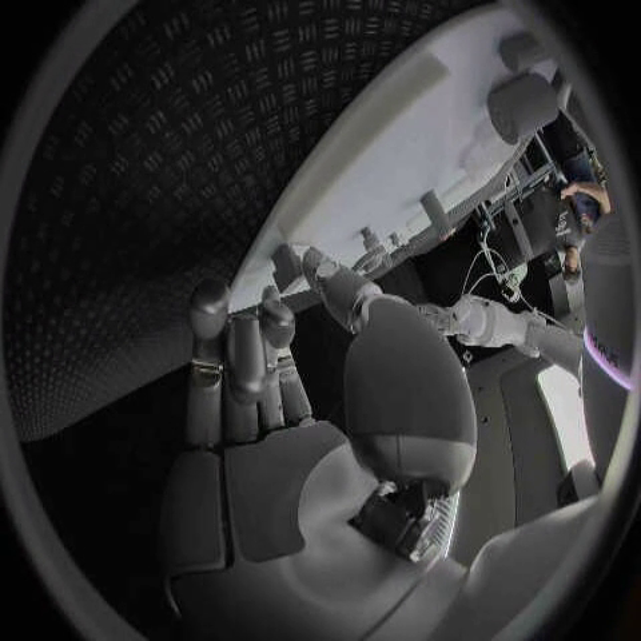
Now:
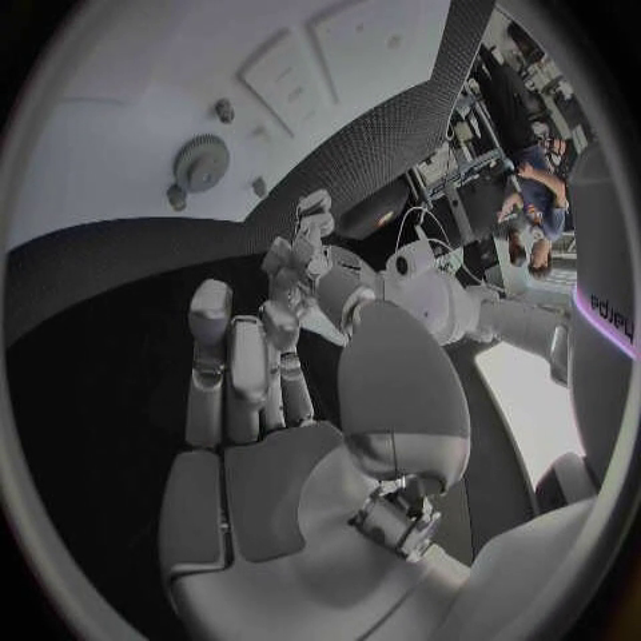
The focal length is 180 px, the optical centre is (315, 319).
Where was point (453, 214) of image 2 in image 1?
[513, 232]
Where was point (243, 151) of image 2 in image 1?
[388, 245]
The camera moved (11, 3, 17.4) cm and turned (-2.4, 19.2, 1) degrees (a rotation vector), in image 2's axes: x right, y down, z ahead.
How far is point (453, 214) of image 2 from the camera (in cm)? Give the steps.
Match in image 1: (513, 232)
Lens distortion: too large to triangulate
Depth by eye ~ 91.0 cm
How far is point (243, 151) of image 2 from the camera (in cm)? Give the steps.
Match in image 1: (388, 245)
Lens distortion: too large to triangulate
Depth by eye ~ 16.7 cm
